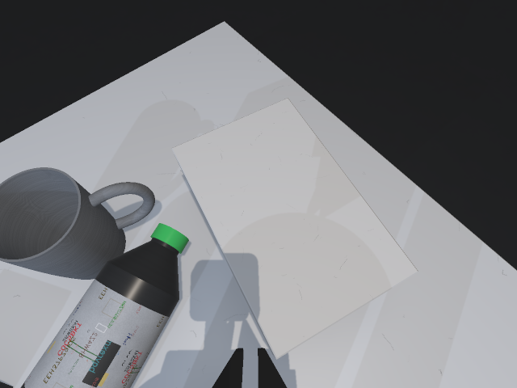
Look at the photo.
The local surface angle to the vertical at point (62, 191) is 2 deg.
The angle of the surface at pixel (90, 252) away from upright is 2 deg.
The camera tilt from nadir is 25 deg.
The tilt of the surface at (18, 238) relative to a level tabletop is 88 deg.
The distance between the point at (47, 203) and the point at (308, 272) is 229 millimeters.
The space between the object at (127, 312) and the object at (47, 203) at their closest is 9 millimeters.
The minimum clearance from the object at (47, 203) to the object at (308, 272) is 31 millimeters.
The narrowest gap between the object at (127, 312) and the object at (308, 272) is 21 millimeters.
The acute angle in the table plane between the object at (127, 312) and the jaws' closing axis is 64 deg.
